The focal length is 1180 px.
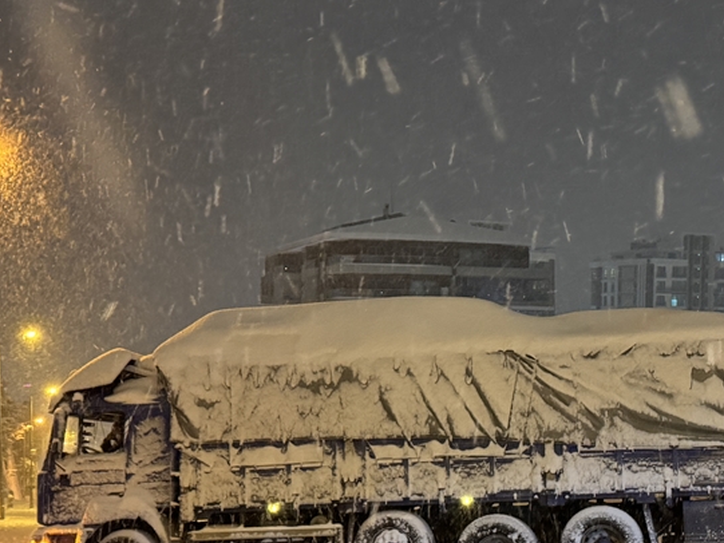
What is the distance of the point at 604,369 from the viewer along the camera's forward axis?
45.8 ft

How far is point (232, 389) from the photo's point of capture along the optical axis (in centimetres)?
1448

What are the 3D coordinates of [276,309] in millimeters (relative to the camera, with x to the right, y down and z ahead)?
(-1110, 518, 15934)

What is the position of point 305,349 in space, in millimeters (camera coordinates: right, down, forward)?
(-667, 961, 14551)

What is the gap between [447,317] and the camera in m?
15.1

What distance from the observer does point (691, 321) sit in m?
14.3

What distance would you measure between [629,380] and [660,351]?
529 millimetres

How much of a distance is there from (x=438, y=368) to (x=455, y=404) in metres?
0.48

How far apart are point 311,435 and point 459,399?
1833mm

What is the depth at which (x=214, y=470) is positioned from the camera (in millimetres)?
14399

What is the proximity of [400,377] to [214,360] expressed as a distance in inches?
88.9

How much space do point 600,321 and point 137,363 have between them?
5867mm

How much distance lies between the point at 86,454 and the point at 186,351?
1.80m

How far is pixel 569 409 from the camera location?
45.7ft

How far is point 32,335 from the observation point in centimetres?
3316

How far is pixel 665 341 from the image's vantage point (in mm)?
14007

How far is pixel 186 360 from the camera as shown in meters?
14.6

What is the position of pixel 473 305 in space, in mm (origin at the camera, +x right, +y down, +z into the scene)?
(1475, 454, 15650)
